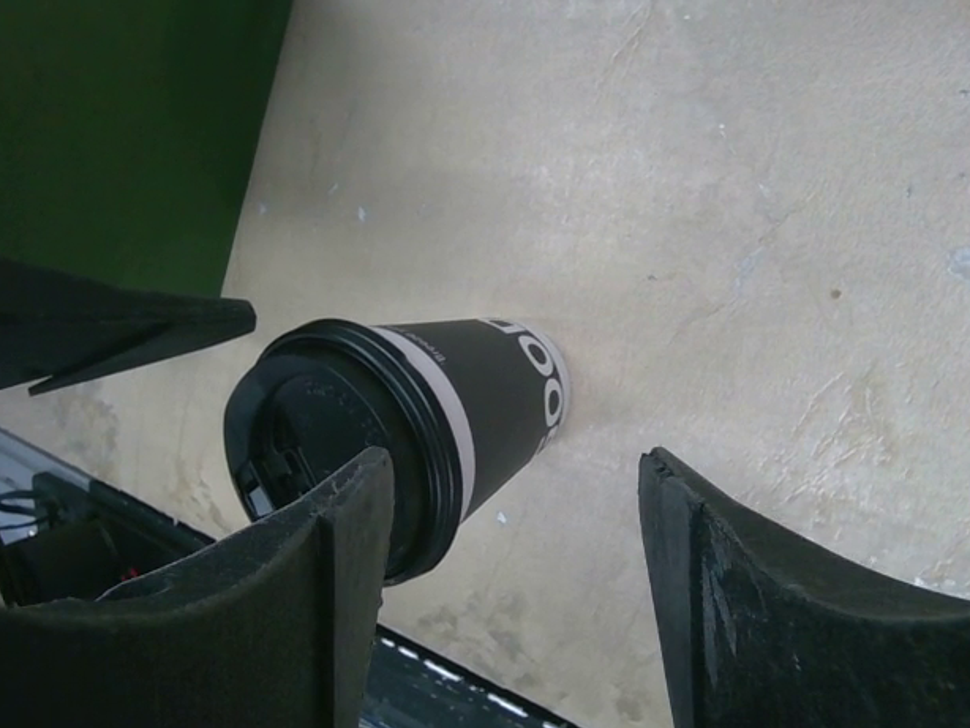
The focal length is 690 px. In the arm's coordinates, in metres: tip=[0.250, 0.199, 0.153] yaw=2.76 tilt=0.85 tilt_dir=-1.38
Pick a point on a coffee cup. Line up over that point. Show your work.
Coffee cup: at (473, 419)
Spot straight below the gripper: (710, 362)
Error right in the picture ≈ -0.046 m
Error up in the picture ≈ -0.009 m
Picture right, in the arm's axes = (cos(yaw), sin(yaw)) = (cos(2.76), sin(2.76)) = (-0.928, 0.372)
Picture up, in the arm's axes = (-sin(yaw), cos(yaw)) = (-0.372, -0.928)
Move = error right × picture right + error up × picture up = -0.046 × (-0.928, 0.372) + (-0.009) × (-0.372, -0.928) = (0.046, -0.009) m
Target = tip + move = (0.250, 0.199) + (0.046, -0.009) = (0.296, 0.190) m
Length of the move = √(0.046² + (-0.009)²) = 0.047 m
Lined up before moving (within 0.02 m)? 0.047 ≥ 0.02, so no
